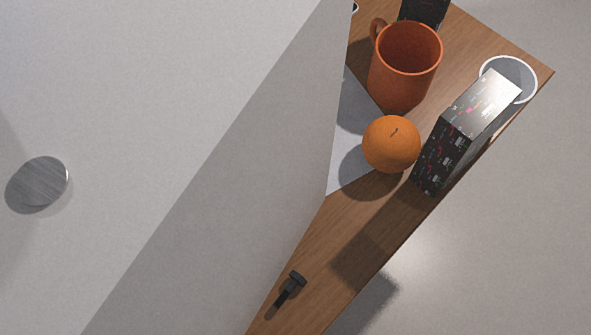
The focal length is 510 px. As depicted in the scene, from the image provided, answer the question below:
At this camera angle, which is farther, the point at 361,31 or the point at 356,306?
the point at 356,306

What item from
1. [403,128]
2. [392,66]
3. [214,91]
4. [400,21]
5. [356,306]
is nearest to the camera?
[214,91]

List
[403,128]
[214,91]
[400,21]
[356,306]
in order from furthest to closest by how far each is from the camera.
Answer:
[356,306]
[400,21]
[403,128]
[214,91]

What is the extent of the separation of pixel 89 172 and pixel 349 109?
534 mm

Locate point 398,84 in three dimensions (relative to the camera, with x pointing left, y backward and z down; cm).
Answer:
(-13.7, -67.8, -10.9)

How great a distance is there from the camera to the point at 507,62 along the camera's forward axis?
2.112ft

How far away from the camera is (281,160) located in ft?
1.217

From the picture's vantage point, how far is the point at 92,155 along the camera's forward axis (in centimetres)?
24.1

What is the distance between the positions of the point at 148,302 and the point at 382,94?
0.522 metres

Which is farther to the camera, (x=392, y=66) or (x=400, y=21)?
(x=392, y=66)

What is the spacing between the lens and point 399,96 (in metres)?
0.702

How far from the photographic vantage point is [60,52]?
265 mm

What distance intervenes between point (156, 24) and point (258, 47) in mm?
57

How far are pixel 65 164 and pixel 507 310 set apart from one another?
3.997ft

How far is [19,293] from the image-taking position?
0.705ft

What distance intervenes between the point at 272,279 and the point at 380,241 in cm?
15.2

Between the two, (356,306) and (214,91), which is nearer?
(214,91)

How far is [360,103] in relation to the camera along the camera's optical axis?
739 mm

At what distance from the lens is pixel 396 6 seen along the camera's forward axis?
0.813 metres

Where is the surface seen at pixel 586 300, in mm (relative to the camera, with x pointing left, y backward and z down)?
(-704, -1243, 321)

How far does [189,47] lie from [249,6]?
4.0cm

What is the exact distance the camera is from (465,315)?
48.39 inches

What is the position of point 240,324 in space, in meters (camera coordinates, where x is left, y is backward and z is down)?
(0.059, -0.547, 0.167)
